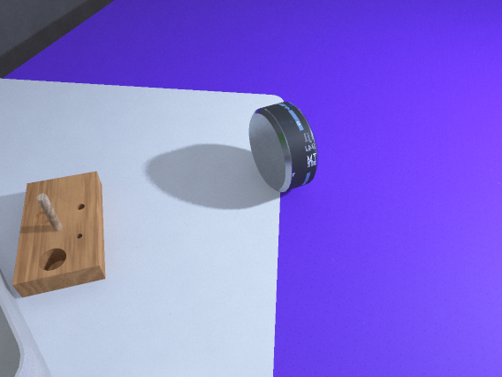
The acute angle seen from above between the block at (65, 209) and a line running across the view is 73°.
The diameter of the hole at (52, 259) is 2.2 centimetres.
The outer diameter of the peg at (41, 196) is 0.8 centimetres.
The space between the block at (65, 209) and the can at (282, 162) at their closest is 15.9 centimetres.
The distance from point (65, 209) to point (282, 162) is 20.3 centimetres.
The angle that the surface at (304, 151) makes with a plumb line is 32°.
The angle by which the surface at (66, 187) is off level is 0°.
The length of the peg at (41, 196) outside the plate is 4.1 centimetres.
